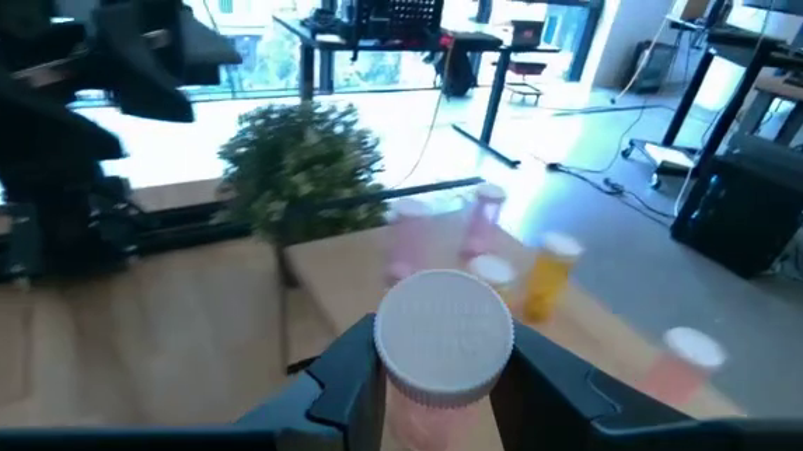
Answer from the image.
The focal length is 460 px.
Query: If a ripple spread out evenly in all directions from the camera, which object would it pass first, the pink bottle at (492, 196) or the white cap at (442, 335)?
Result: the white cap
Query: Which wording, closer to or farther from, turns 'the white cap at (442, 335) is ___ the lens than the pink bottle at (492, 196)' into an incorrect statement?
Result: farther from
